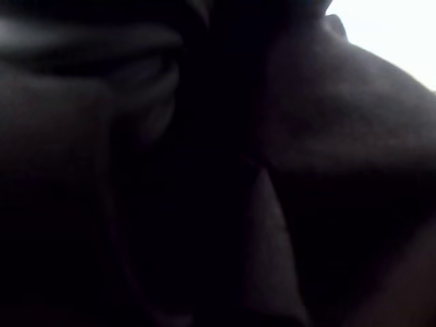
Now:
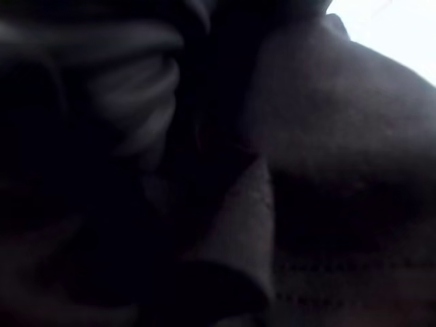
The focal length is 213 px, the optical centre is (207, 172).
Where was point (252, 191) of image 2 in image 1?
moved
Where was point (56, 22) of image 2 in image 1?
on the gripper
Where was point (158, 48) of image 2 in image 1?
on the gripper
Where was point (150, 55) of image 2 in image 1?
on the gripper
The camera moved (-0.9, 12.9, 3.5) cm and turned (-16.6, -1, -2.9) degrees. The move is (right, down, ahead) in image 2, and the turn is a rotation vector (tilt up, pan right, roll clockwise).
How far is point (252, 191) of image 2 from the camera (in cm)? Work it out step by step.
Match in image 1: it moved, so can't triangulate
Depth ≈ 7.7 cm
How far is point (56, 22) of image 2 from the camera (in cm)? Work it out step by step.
Match in image 1: it moves with the camera, so can't triangulate
Depth ≈ 5.1 cm
